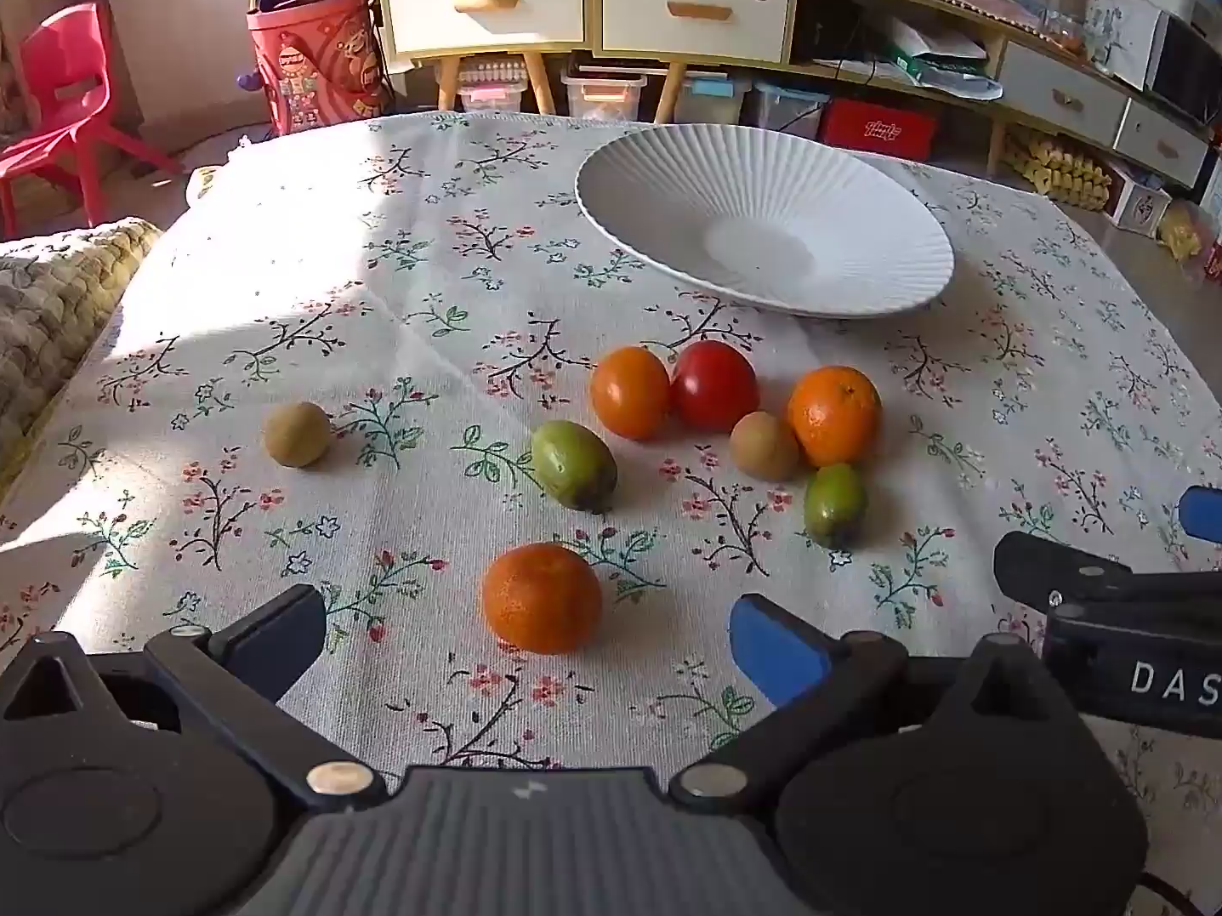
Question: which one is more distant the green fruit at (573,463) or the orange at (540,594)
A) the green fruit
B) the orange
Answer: A

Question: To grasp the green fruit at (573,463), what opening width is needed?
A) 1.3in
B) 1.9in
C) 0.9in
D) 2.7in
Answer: A

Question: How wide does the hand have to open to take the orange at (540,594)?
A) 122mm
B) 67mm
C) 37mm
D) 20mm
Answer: C

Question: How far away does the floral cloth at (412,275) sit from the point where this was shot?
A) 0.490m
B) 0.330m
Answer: B

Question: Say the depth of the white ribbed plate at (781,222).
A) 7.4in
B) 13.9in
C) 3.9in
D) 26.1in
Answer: B

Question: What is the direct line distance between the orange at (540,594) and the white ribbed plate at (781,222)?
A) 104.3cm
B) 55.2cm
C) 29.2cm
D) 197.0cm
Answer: C

